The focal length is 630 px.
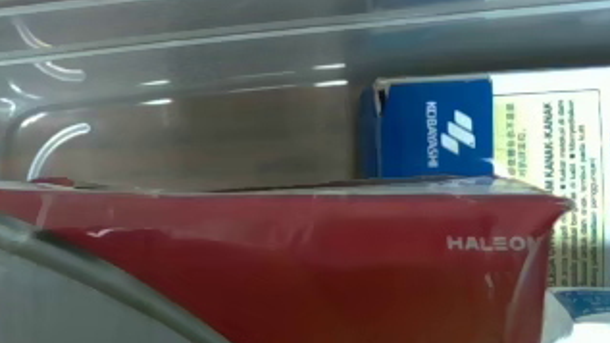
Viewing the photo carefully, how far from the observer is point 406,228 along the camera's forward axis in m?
0.065

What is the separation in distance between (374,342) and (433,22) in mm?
150

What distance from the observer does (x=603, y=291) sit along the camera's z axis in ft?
0.524

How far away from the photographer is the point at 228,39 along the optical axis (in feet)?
0.646

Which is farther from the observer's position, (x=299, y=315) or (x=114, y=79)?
(x=114, y=79)

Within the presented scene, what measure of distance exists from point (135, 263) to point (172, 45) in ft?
0.479

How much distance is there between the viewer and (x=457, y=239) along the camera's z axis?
6.5 cm

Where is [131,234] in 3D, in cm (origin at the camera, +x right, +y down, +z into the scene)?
(-1.8, 0.6, 6.2)

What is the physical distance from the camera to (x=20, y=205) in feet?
0.204

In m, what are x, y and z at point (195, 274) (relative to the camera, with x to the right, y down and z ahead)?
(-0.011, 0.010, 0.062)

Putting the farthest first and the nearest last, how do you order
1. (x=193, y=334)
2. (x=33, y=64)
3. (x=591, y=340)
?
1. (x=33, y=64)
2. (x=591, y=340)
3. (x=193, y=334)

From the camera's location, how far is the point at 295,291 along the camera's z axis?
0.204 ft

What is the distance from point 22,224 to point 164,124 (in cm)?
13.9

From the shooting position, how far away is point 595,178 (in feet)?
0.551

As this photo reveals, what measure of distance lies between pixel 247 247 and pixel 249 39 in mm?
145

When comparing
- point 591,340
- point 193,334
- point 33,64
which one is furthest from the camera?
point 33,64

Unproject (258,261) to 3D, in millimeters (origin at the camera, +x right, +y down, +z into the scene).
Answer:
(-5, 9, 62)

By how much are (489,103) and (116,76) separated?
112mm

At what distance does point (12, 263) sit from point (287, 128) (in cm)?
14.1

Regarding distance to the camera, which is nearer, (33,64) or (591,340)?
(591,340)

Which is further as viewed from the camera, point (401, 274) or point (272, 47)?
point (272, 47)

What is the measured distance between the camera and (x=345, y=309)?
0.063m

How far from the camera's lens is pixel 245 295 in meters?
0.062
